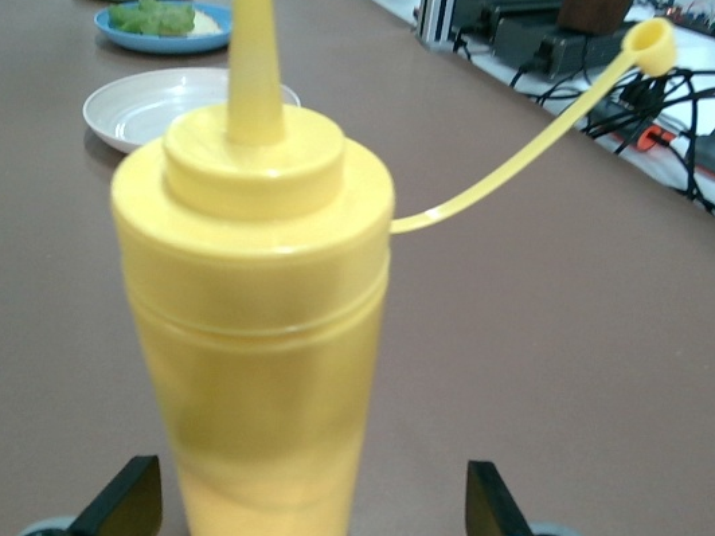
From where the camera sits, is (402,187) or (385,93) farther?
(385,93)

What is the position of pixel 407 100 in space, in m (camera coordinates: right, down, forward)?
(0.059, -0.198, 0.618)

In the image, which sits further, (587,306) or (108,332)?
(587,306)

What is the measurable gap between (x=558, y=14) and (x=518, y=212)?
1.881 feet

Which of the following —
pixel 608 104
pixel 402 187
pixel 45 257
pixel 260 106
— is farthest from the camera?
pixel 608 104

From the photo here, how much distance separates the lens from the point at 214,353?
0.109 m

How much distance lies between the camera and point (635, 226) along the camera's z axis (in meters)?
0.431

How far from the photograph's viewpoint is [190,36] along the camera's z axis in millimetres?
682

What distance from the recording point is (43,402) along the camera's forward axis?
0.827 ft

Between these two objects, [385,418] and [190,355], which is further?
[385,418]

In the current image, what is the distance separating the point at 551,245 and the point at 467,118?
0.243 meters

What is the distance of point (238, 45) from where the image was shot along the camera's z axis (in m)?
0.095

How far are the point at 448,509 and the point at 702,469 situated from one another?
0.132 meters

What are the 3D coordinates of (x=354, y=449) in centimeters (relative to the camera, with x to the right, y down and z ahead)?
(-0.1, 5.5, 15.5)

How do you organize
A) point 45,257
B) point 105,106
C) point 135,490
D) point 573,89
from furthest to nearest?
1. point 573,89
2. point 105,106
3. point 45,257
4. point 135,490

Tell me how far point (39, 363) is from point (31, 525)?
10.3 centimetres

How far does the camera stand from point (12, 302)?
30.5 centimetres

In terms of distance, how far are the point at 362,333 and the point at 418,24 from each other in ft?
2.697

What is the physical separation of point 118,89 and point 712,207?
0.581 meters

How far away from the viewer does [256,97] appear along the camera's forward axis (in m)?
0.099

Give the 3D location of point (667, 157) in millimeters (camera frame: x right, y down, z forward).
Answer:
(336, -120, 567)

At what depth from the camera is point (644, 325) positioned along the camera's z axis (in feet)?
1.092

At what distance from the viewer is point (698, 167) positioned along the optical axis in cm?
53.2
